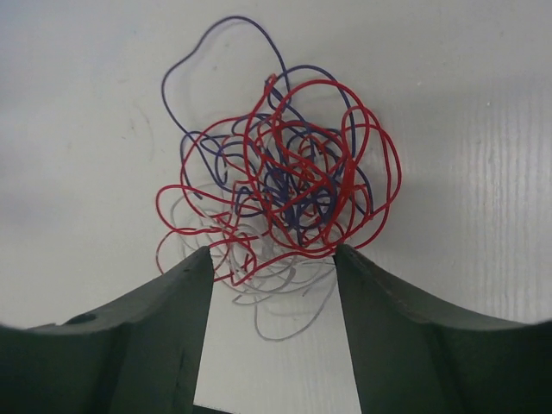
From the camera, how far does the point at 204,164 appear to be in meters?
0.243

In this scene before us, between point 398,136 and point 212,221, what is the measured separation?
0.139 metres

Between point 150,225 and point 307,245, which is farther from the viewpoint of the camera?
point 150,225

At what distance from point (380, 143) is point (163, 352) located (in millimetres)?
161

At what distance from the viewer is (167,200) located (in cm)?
26.1

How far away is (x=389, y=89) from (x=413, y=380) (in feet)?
0.539

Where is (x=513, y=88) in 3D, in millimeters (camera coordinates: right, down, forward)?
(117, -61, 165)

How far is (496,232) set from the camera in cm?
17.7

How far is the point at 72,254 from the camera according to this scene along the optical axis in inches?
12.44

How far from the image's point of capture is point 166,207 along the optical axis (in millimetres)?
262

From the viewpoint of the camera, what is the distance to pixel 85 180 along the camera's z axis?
0.294 meters

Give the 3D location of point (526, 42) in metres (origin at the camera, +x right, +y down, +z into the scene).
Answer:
(0.120, -0.081, 0.161)

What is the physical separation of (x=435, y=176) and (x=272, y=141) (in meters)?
0.098

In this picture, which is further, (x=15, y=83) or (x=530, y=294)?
(x=15, y=83)

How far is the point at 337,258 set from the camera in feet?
0.445

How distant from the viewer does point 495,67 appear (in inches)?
6.57

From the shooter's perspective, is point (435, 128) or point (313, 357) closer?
point (435, 128)
